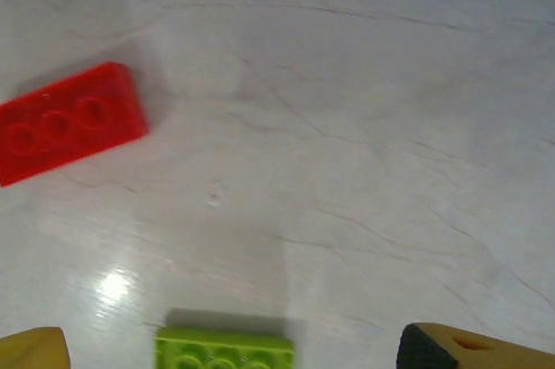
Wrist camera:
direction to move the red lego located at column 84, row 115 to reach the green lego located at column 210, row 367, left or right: right
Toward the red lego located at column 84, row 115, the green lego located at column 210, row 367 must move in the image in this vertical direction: up.
